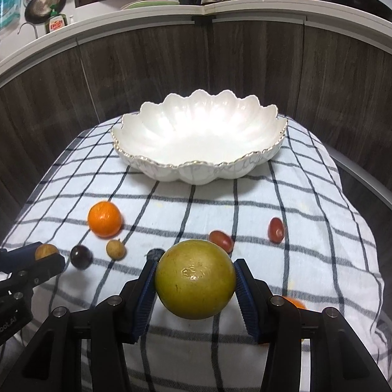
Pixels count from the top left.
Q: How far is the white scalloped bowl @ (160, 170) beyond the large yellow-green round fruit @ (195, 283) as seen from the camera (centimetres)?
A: around 13.6 cm
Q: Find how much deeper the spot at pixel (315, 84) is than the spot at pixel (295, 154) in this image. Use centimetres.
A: around 5.0 cm
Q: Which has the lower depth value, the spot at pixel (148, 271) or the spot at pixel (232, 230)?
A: the spot at pixel (148, 271)
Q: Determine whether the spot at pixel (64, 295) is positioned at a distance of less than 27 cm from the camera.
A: yes
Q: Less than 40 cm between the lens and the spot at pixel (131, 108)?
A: no
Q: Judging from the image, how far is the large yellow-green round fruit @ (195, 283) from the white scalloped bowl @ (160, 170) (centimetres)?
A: around 15.8 cm
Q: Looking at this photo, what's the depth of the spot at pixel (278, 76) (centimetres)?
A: around 43.6 cm
